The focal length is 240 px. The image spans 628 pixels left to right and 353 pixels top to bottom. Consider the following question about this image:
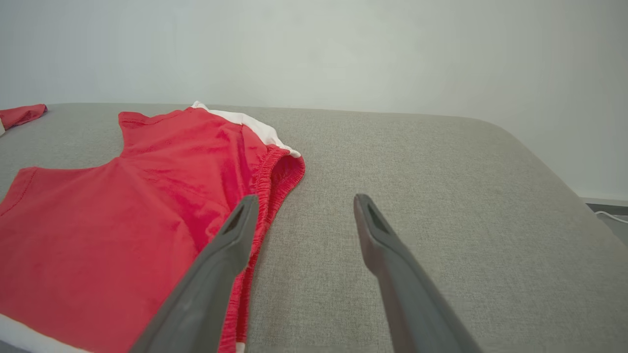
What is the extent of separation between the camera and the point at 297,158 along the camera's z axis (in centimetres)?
25.2

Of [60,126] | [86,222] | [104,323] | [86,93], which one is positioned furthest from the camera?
[86,93]

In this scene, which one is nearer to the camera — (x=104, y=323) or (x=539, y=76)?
(x=104, y=323)

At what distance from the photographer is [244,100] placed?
617 millimetres

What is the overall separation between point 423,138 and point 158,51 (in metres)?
0.623

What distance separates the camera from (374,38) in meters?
0.502

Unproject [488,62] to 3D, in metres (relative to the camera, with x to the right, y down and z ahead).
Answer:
(0.380, -0.244, 0.501)

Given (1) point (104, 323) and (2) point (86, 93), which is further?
(2) point (86, 93)

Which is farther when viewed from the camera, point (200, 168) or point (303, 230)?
point (200, 168)

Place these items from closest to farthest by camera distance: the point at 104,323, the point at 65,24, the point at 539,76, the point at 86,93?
the point at 104,323 → the point at 539,76 → the point at 65,24 → the point at 86,93

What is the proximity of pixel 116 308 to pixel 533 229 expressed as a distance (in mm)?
372

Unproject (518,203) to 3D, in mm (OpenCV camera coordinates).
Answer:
(226, 31, 256)

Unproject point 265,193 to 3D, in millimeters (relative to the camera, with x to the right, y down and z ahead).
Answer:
(-41, 16, 213)

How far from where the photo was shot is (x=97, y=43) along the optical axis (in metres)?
0.568

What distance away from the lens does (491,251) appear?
0.209 meters

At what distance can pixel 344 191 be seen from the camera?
0.256 meters

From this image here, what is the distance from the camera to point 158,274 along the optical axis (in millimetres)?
188

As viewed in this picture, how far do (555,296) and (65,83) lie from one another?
41.82 inches

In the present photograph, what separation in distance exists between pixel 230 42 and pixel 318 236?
516 mm

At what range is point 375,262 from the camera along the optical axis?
0.081 meters

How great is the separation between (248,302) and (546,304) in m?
0.227

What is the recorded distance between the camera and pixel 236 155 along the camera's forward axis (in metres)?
0.269

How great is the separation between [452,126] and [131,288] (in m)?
0.473
